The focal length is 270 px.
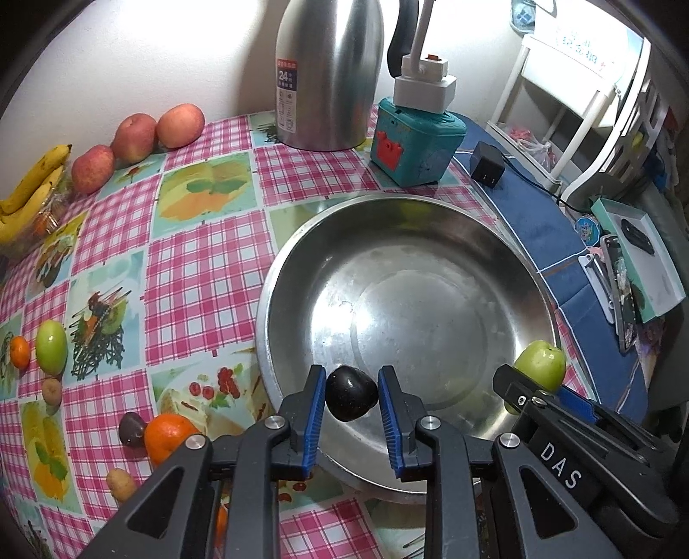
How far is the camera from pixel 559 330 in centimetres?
21.3

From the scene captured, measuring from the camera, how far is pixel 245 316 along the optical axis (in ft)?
0.599

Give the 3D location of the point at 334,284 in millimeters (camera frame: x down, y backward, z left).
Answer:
(-14, -202, 11)

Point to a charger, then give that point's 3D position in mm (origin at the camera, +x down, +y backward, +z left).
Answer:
(487,166), at (-179, -278, -180)

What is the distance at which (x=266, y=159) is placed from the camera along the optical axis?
265 millimetres

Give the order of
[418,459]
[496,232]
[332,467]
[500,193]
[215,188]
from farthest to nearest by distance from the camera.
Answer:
[500,193], [215,188], [496,232], [332,467], [418,459]

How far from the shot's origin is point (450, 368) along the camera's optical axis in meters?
0.185

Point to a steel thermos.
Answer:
(330, 73)

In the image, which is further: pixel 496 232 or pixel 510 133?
pixel 510 133

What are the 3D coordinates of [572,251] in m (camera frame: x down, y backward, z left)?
(-0.077, -0.282, -0.331)

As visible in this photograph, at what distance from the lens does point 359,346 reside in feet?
0.605

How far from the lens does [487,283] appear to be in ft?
0.724

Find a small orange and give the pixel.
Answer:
[20, 351]

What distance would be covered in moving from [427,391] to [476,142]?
43.8 centimetres

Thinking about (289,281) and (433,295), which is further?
(433,295)

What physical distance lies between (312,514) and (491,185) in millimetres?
406

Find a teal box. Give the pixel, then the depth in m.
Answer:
(416, 144), 0.215 m

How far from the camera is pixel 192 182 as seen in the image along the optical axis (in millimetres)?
237

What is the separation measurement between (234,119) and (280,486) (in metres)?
0.464

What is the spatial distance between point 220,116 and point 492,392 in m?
0.507

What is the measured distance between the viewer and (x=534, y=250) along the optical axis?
0.857 feet

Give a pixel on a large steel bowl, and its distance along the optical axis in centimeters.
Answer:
(302, 241), 18.0 centimeters

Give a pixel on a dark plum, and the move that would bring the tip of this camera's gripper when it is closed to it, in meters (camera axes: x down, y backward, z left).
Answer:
(350, 398), offset (0.005, 0.026, -0.001)
